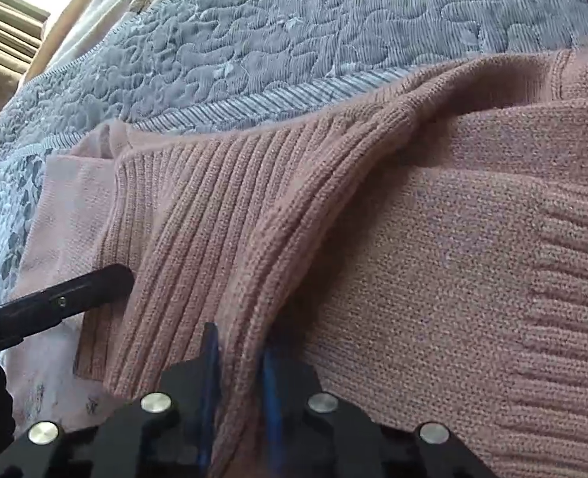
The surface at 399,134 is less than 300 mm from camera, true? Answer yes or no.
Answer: Yes.
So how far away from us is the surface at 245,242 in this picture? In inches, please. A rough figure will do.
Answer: Around 6 in.
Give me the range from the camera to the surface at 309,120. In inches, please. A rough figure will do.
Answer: Around 6 in.
